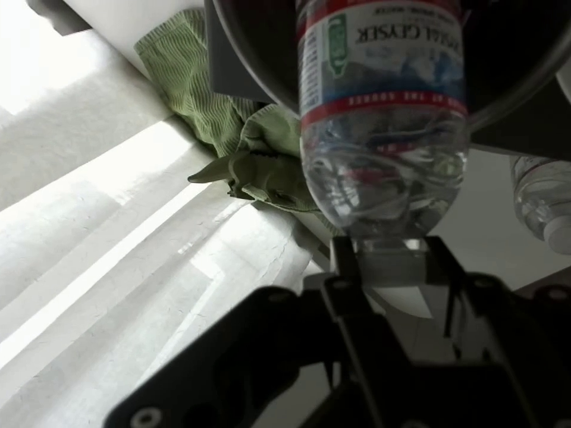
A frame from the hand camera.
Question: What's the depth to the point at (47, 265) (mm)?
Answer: It's 387 mm away.

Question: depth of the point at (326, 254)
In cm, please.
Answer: It's about 62 cm away.

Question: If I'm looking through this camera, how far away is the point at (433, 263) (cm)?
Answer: 15 cm, roughly.

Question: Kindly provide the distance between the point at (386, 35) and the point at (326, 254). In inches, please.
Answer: I'd say 20 in.

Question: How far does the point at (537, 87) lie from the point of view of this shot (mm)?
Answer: 166 mm.

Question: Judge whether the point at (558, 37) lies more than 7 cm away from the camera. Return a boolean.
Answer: True

